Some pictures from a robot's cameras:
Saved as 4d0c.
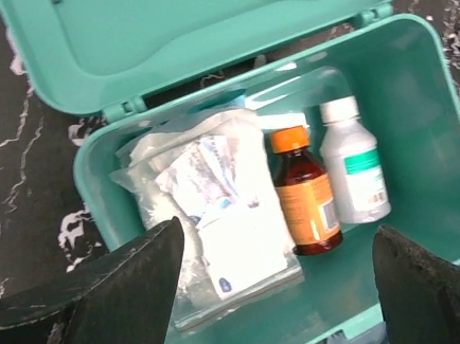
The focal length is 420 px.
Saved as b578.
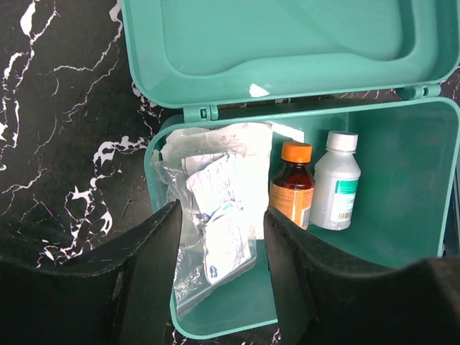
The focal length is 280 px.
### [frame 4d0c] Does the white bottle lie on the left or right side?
Right.

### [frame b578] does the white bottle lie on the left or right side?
Right.

